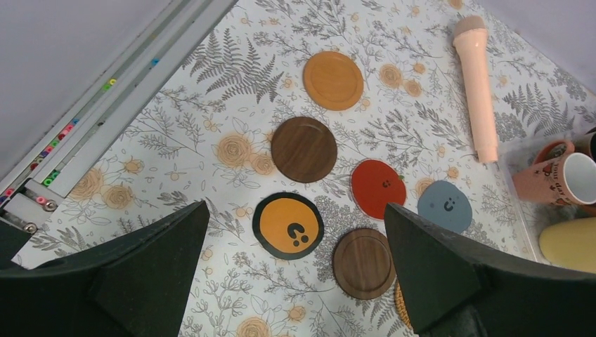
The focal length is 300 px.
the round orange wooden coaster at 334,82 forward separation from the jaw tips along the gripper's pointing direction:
294 millimeters
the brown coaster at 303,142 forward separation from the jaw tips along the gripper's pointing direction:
206 millimeters
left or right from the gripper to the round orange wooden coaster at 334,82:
right
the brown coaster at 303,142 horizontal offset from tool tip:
right by 7 millimeters
